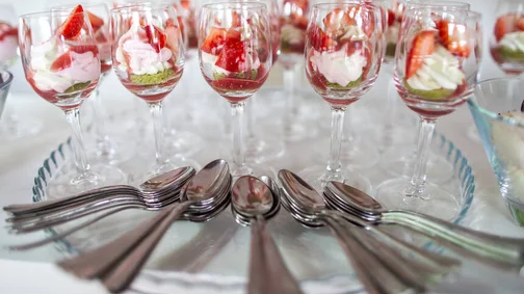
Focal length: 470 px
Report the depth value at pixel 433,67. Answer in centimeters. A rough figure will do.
33

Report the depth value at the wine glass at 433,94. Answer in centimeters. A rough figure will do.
34

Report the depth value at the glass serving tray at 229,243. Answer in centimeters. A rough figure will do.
31

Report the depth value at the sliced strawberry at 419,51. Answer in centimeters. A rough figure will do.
33

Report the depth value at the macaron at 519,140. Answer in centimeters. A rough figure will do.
30

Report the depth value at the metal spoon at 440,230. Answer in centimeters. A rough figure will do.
29

